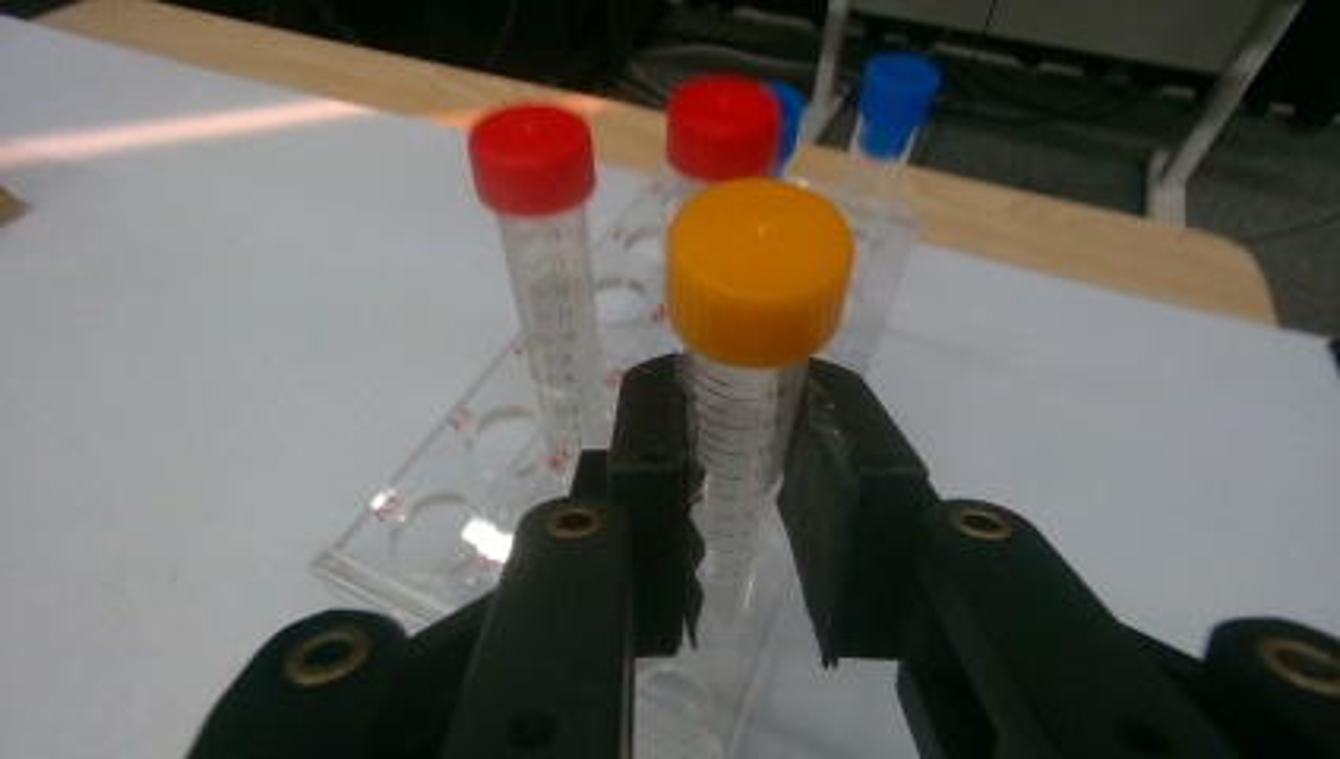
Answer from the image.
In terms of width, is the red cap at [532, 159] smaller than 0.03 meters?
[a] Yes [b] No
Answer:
a
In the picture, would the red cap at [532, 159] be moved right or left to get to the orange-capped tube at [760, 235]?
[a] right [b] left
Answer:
a
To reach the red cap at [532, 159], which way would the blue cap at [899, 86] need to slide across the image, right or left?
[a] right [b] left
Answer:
b
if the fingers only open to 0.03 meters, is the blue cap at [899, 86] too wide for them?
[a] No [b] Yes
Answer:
a
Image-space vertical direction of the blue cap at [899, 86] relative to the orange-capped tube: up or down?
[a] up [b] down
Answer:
a
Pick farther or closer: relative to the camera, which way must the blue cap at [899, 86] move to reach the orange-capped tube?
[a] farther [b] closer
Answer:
b
